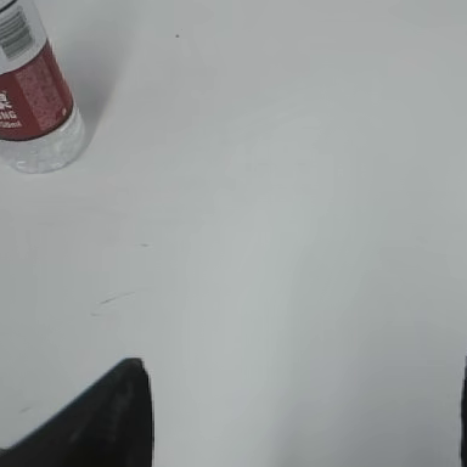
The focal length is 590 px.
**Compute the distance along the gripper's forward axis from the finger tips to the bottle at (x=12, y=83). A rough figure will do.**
About 28 cm.

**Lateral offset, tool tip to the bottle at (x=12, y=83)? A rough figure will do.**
Left: 17 cm.

